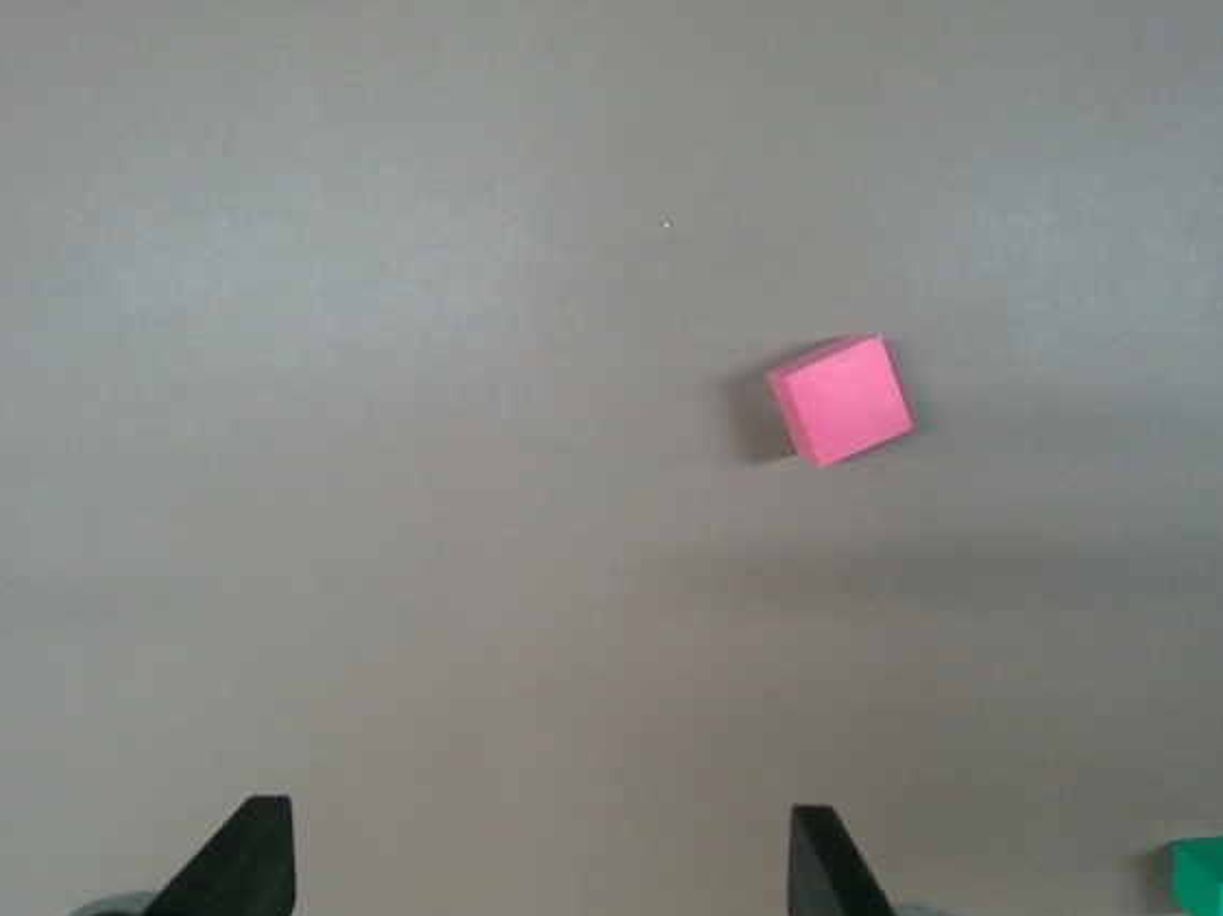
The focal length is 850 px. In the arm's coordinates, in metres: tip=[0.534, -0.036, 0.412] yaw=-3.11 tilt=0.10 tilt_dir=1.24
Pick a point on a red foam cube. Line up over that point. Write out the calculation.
Red foam cube: pixel (838, 393)
Going straight down, the gripper lands at: (602, 513)
Gap right in the picture ≈ 0.141 m
Gap up in the picture ≈ 0.080 m
Picture right, in the arm's axes = (cos(yaw), sin(yaw)) = (cos(-3.11), sin(-3.11)) = (-1.000, -0.032)
Picture up, in the arm's axes = (-sin(yaw), cos(yaw)) = (0.032, -1.000)
Move = gap right × picture right + gap up × picture up = 0.141 × (-1.000, -0.032) + 0.080 × (0.032, -1.000) = (-0.138, -0.085) m
Goal = tip + move = (0.534, -0.036) + (-0.138, -0.085) = (0.396, -0.121) m
Length of the move = √((-0.138)² + (-0.085)²) = 0.162 m
Lined up to begin with (within 0.02 m)? 0.162 ≥ 0.02, so no
